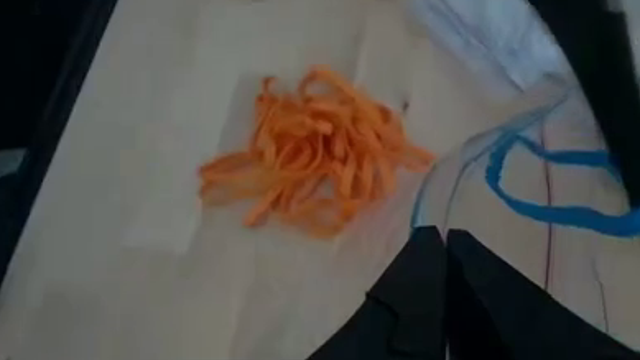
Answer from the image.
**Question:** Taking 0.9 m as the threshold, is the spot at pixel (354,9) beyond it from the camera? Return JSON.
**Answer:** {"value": false}

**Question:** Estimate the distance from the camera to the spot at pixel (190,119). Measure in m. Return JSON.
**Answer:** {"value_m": 0.394}

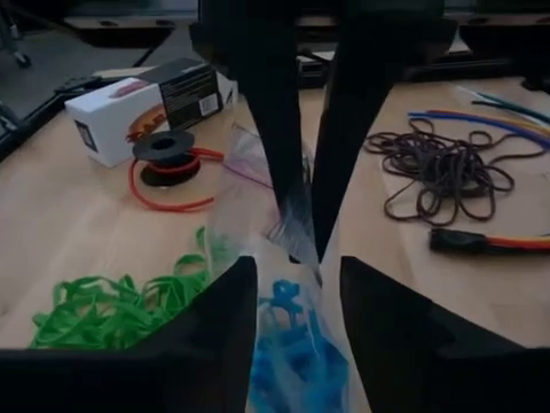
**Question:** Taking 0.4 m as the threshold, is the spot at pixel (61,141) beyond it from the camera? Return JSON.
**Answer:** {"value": true}

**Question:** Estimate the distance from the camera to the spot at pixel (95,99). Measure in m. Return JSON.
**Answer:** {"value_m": 0.418}

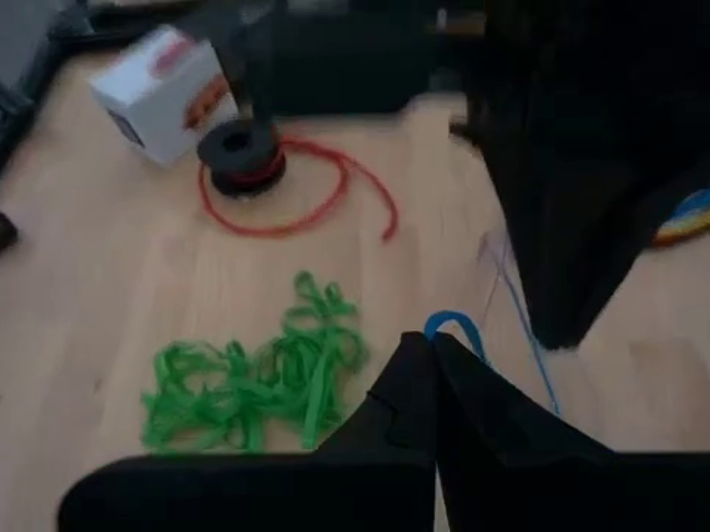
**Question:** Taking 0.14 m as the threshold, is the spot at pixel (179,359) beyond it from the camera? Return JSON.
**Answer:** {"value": true}

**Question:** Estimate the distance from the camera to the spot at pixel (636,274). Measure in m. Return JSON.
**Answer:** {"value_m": 0.319}

